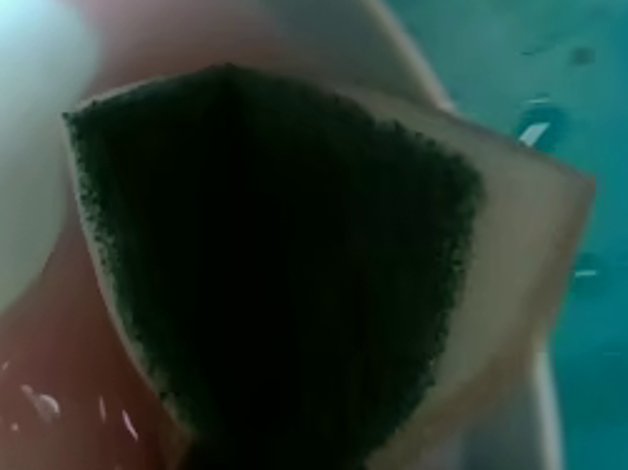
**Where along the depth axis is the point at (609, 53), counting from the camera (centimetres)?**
10.7

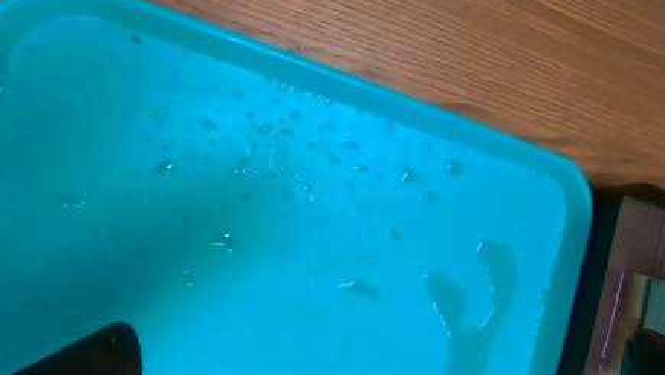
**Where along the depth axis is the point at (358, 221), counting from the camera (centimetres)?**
32.8

